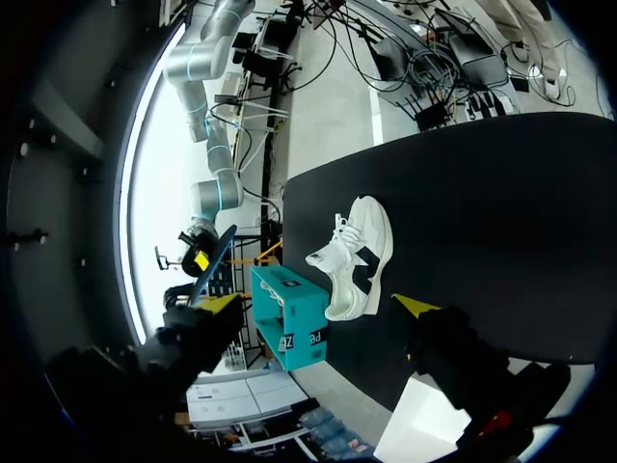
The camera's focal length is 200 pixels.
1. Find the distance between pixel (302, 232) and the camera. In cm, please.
It's 78.2 cm away.
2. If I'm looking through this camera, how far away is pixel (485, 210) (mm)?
Maybe 242 mm.
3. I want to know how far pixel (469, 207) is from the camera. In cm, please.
It's roughly 27.0 cm from the lens.
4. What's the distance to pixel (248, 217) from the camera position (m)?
That's 3.362 m.
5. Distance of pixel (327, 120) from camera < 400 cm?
yes
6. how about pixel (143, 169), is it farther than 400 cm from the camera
no
